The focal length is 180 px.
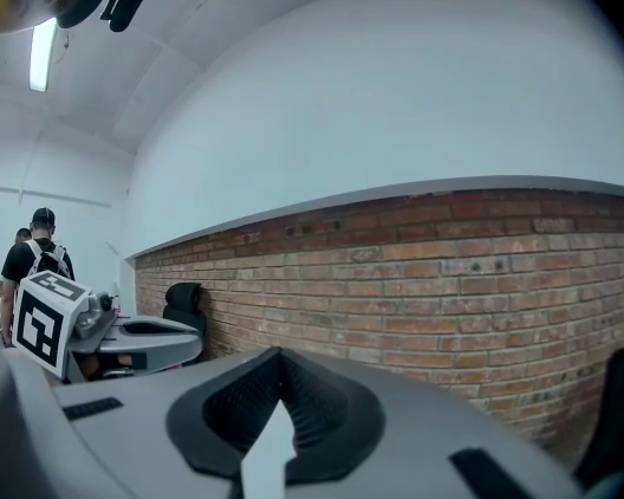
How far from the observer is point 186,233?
2.665 ft

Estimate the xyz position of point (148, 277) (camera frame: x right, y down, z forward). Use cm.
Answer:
(-162.2, 25.3, 134.5)

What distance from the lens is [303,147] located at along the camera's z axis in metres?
0.564

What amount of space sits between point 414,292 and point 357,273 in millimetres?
190

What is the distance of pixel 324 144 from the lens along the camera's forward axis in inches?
21.02

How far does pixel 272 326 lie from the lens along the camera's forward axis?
70.3 centimetres

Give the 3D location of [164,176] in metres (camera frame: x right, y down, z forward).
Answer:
(-1.076, -0.572, 1.039)

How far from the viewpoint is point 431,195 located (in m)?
0.520

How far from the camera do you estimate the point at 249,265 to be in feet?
2.583

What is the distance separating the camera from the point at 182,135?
3.268ft

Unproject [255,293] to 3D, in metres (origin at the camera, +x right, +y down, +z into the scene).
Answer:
(-0.249, 0.198, 0.757)

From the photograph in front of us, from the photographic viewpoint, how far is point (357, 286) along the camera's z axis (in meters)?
0.590

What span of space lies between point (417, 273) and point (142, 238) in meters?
1.901

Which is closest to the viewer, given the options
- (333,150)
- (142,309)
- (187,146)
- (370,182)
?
(370,182)

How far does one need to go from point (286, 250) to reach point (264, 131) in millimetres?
494

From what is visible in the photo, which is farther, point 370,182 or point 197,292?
point 197,292

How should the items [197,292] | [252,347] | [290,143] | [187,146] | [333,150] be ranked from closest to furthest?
1. [333,150]
2. [290,143]
3. [252,347]
4. [197,292]
5. [187,146]

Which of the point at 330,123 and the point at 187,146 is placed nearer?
the point at 330,123

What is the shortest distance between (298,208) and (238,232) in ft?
1.293

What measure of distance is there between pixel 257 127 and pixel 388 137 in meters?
0.531

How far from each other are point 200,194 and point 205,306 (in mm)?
634

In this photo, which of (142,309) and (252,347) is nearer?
(252,347)

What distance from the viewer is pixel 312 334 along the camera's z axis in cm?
63.0
